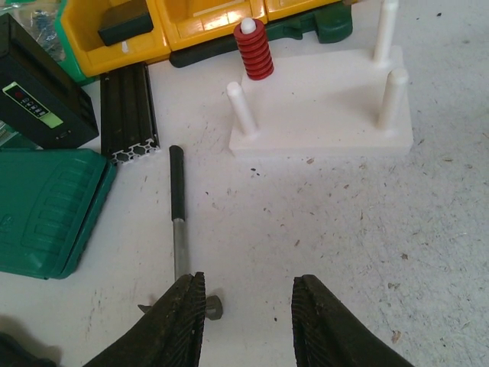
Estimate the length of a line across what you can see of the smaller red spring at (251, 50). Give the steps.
Physical span ≈ 2.6 cm
Edge pixels: (241, 54), (268, 46)
Span in pixels = √((268 - 241)² + (54 - 46)²) = 28 px
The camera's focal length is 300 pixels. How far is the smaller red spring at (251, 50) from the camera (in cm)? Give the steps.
Distance from the camera = focal length · physical span / span in pixels = 300 · 2.6 / 28 = 27.9 cm
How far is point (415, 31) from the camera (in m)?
0.309
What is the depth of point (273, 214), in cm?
25.6
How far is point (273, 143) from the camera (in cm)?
27.5
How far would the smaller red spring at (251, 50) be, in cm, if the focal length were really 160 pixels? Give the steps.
Distance from the camera = focal length · physical span / span in pixels = 160 · 2.6 / 28 = 14.9 cm
